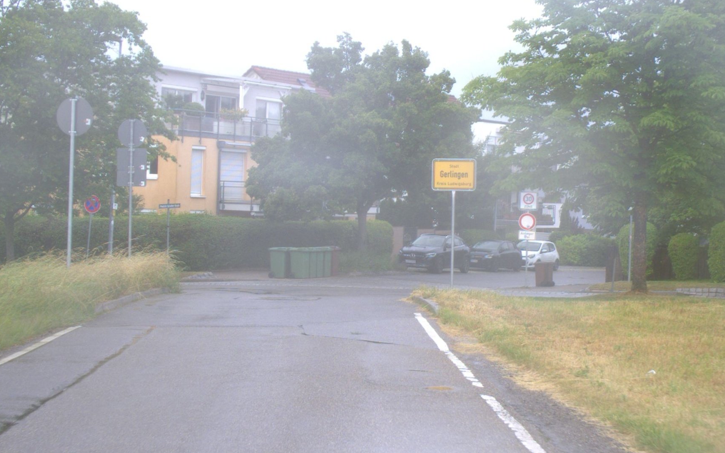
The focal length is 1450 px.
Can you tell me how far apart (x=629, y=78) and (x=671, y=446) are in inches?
861

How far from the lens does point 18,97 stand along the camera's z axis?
35.3 m

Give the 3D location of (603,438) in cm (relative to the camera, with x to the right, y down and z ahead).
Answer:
(165, 145, 994)

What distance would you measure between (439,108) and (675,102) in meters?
25.7

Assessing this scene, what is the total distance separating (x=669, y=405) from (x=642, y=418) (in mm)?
935

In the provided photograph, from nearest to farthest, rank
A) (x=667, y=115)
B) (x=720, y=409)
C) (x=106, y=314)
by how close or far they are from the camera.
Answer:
(x=720, y=409) < (x=106, y=314) < (x=667, y=115)

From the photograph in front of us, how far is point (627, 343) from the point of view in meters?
16.5

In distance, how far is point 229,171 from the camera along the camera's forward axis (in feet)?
207

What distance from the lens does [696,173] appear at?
1161 inches

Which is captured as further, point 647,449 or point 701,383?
point 701,383

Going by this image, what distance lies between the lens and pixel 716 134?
2906 centimetres

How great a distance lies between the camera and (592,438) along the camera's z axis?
999 centimetres

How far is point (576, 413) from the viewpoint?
443 inches

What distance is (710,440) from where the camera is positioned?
938cm

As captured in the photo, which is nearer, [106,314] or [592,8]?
[106,314]

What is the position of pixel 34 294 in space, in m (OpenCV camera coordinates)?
(-4.30, 0.88, 19.02)

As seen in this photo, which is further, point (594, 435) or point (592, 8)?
point (592, 8)

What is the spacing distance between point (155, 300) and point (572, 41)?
38.6ft

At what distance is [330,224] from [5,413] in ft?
157

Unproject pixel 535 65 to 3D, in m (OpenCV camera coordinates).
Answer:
(3.84, -3.56, 32.26)

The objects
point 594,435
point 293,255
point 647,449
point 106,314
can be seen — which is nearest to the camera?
point 647,449

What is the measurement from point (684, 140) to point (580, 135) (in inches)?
103

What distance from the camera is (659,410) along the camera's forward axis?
11027mm
